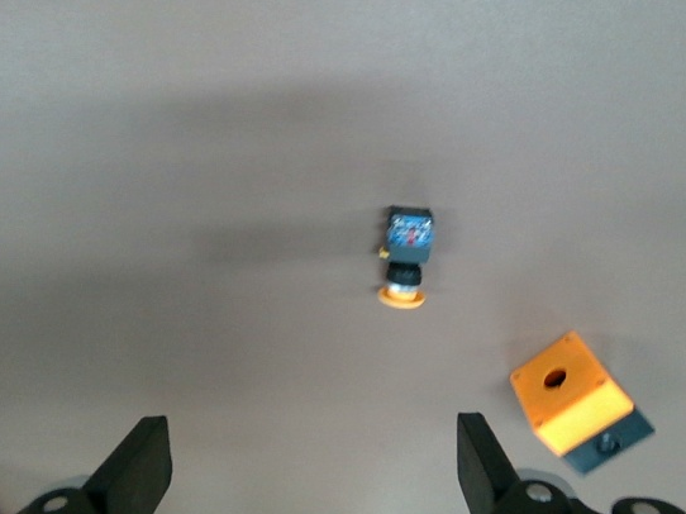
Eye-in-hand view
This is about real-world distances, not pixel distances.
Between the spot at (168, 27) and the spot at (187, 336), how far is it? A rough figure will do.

The spot at (187, 336) and the spot at (168, 27) sit about 262 millimeters from each other.

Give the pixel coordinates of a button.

(405, 257)

